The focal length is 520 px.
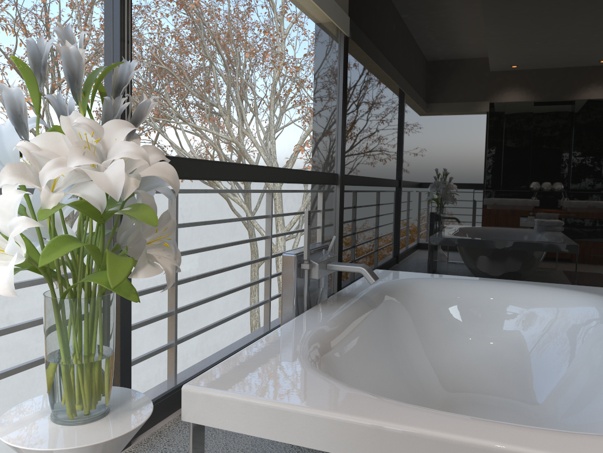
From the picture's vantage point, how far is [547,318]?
248 centimetres

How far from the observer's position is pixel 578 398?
2.10m

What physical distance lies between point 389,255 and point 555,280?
3.96ft

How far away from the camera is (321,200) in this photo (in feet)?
23.3

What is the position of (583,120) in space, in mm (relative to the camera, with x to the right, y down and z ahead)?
(1964, -703, 3632)

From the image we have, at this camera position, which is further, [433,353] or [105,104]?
[433,353]

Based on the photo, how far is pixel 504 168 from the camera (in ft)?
12.6

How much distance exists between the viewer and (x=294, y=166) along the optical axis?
469 centimetres

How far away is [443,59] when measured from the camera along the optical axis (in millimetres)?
3950

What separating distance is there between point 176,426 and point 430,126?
288cm

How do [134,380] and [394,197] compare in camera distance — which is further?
[394,197]

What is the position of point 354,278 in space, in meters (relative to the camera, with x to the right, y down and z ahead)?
(0.44, 0.47, 4.30)

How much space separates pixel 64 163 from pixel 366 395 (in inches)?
31.3

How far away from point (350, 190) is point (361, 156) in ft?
0.96

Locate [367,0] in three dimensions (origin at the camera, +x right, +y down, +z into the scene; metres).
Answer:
(0.52, -1.75, 4.14)

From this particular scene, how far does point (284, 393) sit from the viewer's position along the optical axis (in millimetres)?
1179

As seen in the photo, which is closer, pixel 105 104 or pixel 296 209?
pixel 105 104

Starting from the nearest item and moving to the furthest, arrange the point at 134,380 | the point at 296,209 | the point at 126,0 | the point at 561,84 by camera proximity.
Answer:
the point at 126,0, the point at 134,380, the point at 561,84, the point at 296,209

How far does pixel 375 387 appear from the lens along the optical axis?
6.28 ft

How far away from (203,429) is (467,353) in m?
1.67

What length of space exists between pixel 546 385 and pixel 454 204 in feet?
6.10

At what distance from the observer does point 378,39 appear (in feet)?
13.5

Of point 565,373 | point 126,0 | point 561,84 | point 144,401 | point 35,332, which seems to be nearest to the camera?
point 144,401
